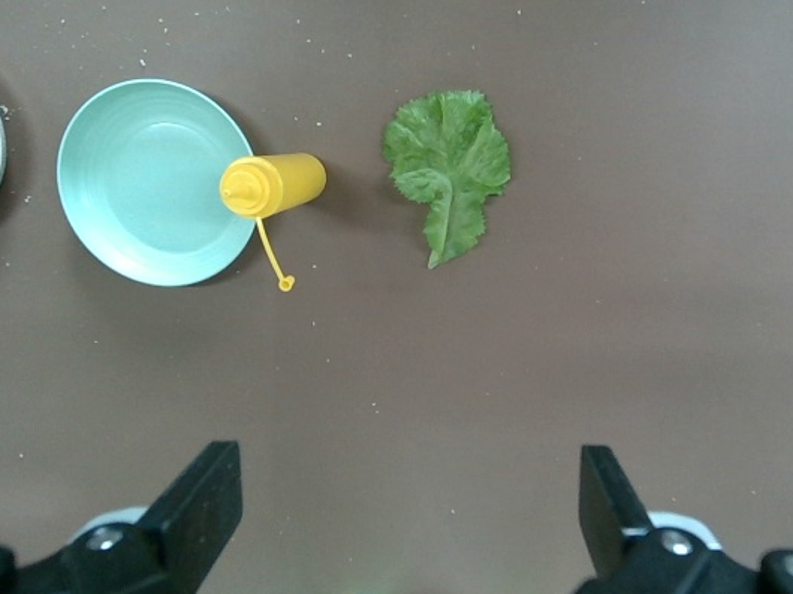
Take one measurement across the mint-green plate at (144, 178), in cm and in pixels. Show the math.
True size ≈ 19.8 cm
Edge pixels: (152, 79), (156, 284)
Apparent size = √((156 - 152)² + (284 - 79)²) = 205 px
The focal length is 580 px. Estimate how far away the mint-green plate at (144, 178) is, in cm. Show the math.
Depth = focal length × true size / apparent size = 580 × 19.8 / 205 = 56.0 cm
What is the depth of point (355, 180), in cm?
56.9
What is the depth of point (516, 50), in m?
0.54
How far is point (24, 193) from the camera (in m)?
0.58
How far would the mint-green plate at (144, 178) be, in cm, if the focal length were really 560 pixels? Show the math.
Depth = focal length × true size / apparent size = 560 × 19.8 / 205 = 54.1 cm
